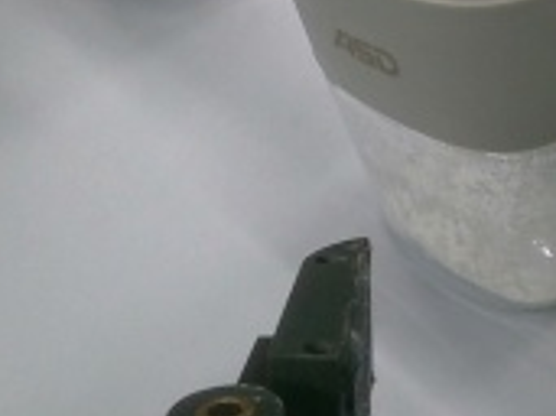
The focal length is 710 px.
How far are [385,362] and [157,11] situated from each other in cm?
19.9

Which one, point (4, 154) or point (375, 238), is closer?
point (375, 238)

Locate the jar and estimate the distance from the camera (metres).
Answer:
(492, 86), 0.117 metres

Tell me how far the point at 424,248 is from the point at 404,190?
29mm

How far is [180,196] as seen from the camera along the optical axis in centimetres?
24.9

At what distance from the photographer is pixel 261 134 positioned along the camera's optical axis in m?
0.252

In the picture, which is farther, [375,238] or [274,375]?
[375,238]

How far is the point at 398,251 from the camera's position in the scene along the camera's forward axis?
202mm

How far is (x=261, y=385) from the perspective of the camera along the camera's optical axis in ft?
0.249

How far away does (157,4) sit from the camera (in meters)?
0.323

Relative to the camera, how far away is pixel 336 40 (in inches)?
5.44

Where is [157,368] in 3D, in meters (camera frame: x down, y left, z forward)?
(0.047, 0.034, 0.211)

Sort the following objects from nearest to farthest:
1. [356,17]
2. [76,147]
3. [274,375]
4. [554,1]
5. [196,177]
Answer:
[274,375] → [554,1] → [356,17] → [196,177] → [76,147]

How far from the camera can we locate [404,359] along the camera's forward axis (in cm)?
18.2

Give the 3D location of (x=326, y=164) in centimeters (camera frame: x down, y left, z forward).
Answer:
(-1.4, -1.7, 23.3)

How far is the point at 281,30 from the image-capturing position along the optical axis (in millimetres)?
283

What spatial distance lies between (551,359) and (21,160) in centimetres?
21.2

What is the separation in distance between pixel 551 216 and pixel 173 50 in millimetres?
191
